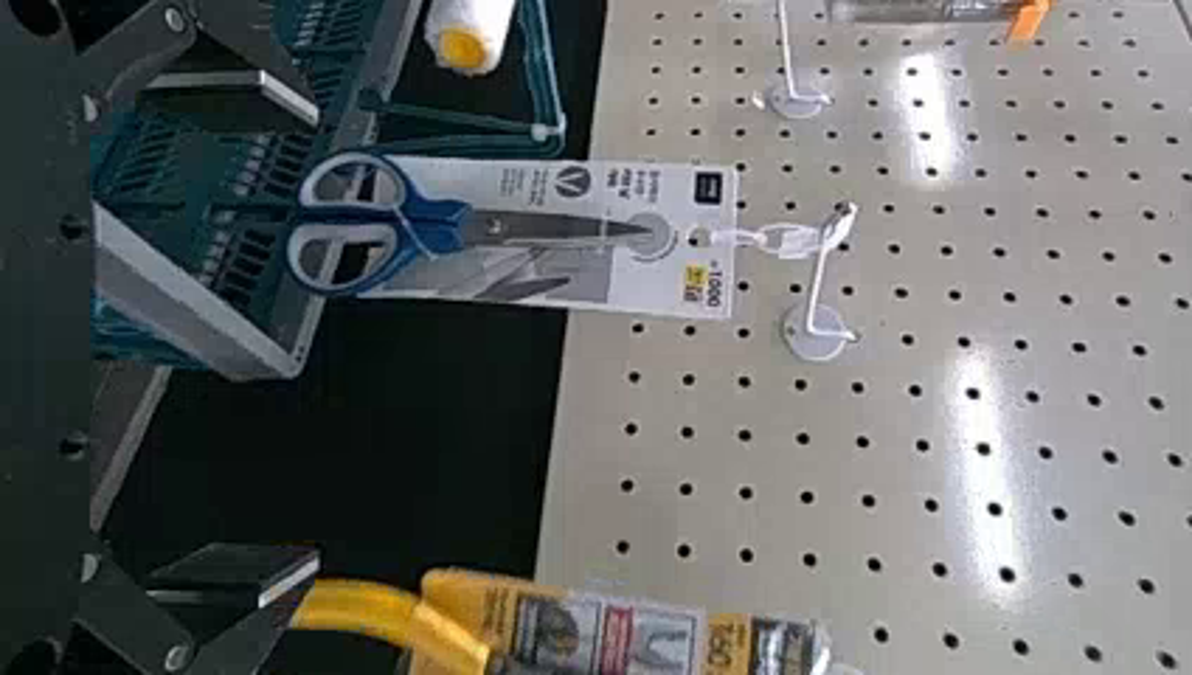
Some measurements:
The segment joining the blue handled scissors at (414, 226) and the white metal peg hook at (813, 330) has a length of 21cm.
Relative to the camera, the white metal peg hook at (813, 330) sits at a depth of 32cm.
